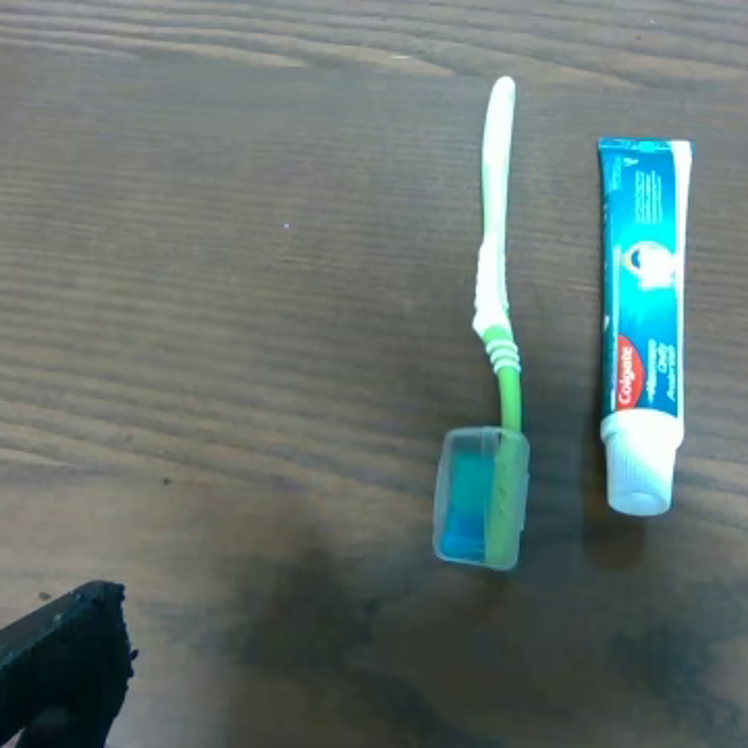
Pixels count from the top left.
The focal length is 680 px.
### One statement says the toothpaste tube is right of the image centre; another says it is left. Which should be accepted, the second or the first?
the first

### If the toothpaste tube were slid sideways to the nearer side edge of the photo, which edge would it reach, right or left?
right

